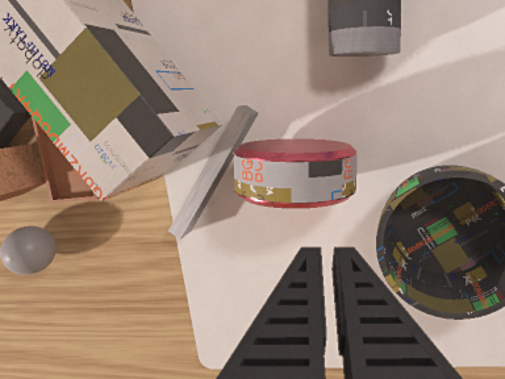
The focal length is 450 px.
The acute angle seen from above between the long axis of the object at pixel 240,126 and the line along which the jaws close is 59 deg.
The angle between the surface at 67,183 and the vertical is 90 deg.
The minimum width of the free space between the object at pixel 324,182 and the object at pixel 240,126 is 1.1 cm.
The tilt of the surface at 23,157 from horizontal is 90 deg.
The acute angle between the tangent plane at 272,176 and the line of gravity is 82 deg.
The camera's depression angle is 69 deg.
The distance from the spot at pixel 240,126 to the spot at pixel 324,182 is 9.4 cm.
